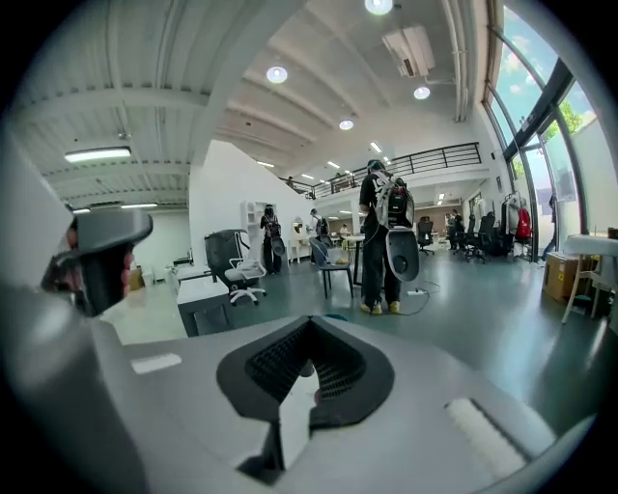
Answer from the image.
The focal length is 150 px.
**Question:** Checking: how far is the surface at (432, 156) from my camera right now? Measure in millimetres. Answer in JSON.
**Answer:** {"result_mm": 3656}

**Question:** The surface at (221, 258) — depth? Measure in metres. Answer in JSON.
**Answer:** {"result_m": 2.09}

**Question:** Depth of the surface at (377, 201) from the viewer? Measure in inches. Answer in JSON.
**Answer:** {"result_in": 48}

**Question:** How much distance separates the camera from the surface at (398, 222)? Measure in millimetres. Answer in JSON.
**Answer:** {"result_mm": 1188}

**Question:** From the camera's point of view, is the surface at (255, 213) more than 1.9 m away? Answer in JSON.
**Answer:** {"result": true}

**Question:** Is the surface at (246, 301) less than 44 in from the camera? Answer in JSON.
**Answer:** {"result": false}

